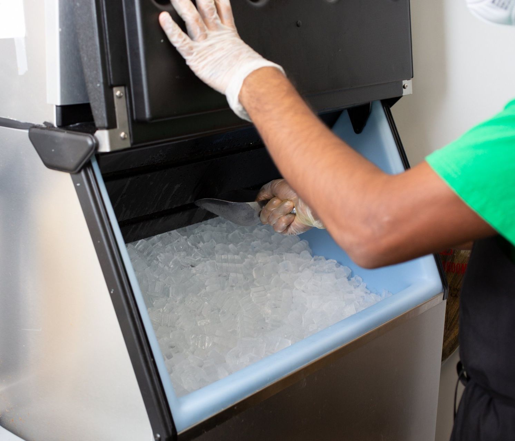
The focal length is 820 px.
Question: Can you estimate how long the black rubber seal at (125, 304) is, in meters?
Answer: That's around 0.50m.

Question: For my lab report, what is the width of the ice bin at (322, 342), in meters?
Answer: 0.81m

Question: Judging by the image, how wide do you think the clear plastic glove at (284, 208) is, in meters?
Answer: Probably around 0.09m.

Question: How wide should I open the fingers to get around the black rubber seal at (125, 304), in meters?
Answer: I'd put it at 0.04m.

